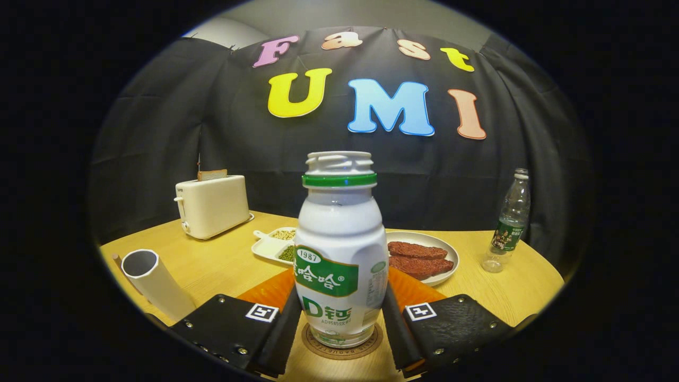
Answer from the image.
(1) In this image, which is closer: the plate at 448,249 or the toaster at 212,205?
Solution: plate
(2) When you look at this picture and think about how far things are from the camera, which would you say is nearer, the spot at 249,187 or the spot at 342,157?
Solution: spot at 342,157
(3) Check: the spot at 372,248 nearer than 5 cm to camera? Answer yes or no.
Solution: No
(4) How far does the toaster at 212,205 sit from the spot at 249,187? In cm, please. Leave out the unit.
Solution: 43.2
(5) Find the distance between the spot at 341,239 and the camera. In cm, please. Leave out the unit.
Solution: 7.4
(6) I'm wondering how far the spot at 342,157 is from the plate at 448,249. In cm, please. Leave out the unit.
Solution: 34.7
